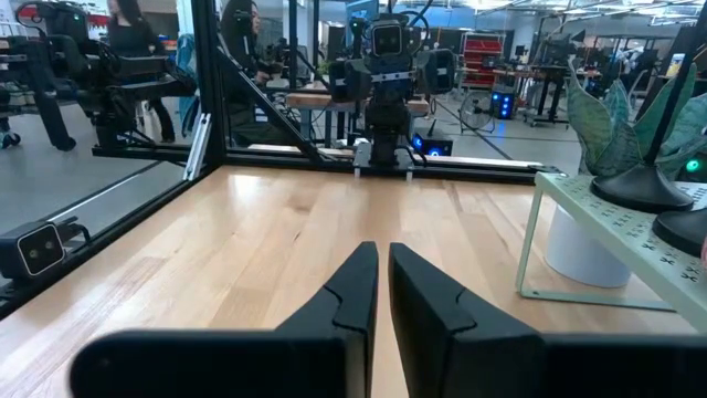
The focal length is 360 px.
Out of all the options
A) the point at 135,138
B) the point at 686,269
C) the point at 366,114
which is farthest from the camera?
the point at 135,138

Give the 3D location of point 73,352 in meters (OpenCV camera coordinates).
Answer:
(-0.228, 0.127, 0.291)

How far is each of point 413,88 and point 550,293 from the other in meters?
0.347

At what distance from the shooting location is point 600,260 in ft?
1.320

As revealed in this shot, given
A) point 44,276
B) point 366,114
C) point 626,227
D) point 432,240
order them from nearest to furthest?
point 626,227, point 44,276, point 432,240, point 366,114

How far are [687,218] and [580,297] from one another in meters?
0.181

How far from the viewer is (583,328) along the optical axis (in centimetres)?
34.1

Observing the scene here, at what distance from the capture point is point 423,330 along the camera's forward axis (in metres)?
0.074

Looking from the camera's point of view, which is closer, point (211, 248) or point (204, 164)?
point (211, 248)

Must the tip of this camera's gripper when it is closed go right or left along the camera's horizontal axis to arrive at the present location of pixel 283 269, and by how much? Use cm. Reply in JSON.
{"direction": "left", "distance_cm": 9.0}

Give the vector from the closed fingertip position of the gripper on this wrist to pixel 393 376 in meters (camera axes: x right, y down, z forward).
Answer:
(0.022, 0.123, 0.173)

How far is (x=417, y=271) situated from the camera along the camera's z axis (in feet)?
0.274

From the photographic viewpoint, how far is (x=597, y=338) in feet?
0.115

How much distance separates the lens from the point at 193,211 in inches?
21.62

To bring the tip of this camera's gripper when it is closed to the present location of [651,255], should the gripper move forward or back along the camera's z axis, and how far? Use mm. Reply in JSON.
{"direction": "forward", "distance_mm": 97}

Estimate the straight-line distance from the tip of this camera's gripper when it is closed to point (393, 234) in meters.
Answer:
0.401

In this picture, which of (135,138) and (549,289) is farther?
(135,138)

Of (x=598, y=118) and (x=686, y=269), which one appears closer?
(x=686, y=269)

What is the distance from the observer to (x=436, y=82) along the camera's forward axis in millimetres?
533

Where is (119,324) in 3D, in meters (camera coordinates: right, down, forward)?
(-0.210, 0.115, 0.322)

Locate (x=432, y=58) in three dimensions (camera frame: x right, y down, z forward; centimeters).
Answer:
(11.9, -20.5, 53.0)

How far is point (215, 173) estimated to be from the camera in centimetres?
71.8

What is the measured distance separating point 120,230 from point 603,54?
5.875m

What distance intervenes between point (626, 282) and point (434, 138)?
2.412m

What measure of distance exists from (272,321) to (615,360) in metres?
0.332

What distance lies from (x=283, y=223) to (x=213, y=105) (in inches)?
13.83

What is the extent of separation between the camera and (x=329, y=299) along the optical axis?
0.226ft
